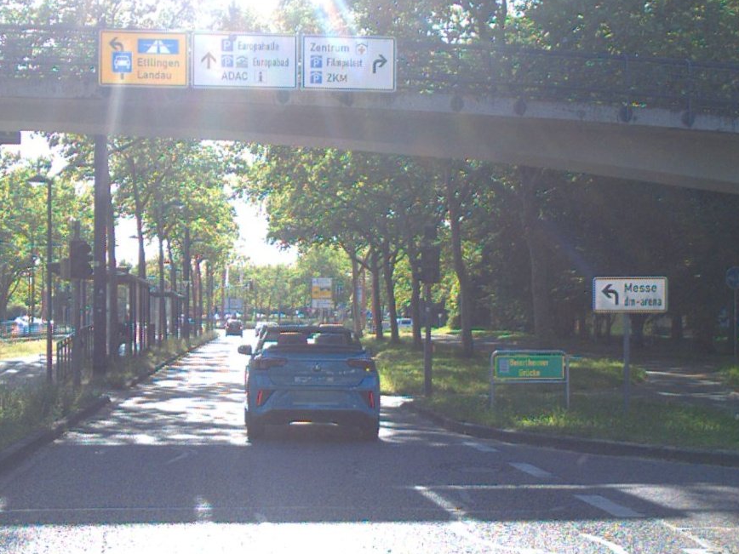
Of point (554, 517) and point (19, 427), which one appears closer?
point (554, 517)

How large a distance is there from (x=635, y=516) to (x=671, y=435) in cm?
596

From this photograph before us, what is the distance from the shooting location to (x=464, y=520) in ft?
34.5

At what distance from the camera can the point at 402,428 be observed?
20134 mm

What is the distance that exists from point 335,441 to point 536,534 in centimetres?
796

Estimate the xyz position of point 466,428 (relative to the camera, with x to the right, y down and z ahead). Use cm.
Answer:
(138, 207, 1983)

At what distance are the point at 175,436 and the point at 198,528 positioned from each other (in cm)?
815

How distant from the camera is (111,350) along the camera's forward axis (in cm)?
3835

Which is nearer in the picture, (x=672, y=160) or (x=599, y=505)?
(x=599, y=505)

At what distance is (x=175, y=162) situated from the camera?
52150 mm

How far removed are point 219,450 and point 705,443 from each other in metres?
5.62

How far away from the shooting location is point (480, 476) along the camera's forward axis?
538 inches

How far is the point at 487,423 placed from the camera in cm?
1922

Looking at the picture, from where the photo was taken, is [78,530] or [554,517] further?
[554,517]

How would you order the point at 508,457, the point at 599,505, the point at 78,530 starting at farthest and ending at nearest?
the point at 508,457
the point at 599,505
the point at 78,530

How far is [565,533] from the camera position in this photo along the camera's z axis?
9875mm

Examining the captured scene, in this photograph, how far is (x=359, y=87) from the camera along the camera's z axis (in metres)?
26.1

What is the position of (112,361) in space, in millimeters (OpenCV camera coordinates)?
(-6577, 2070, 34877)

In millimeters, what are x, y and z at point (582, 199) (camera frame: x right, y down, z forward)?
(8226, -2850, 54369)

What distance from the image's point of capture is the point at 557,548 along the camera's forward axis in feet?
30.1

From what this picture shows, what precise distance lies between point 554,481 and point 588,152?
1605cm

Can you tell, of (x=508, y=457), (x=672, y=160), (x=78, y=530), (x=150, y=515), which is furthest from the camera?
(x=672, y=160)

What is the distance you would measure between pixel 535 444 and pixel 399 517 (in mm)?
7164
